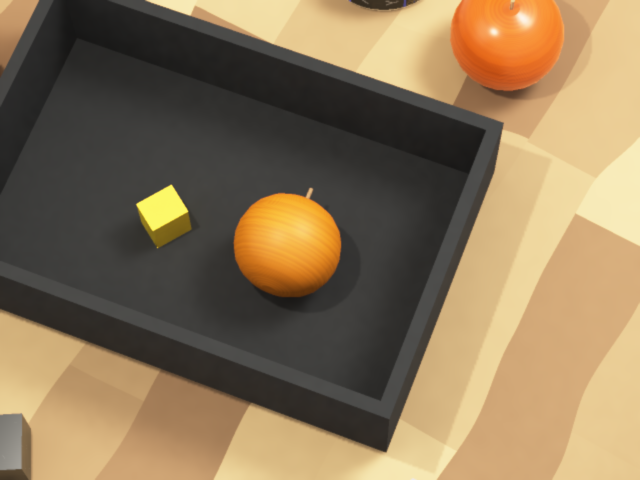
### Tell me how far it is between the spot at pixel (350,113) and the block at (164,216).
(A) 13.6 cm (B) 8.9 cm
(A)

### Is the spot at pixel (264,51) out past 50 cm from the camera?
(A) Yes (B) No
(A)

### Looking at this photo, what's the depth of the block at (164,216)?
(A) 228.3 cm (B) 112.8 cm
(B)

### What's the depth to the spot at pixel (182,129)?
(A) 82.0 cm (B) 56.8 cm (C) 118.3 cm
(C)

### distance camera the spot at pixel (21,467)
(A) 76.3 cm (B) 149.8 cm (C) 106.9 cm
(C)

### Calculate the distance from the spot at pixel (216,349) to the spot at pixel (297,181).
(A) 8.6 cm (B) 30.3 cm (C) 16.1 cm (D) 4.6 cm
(C)

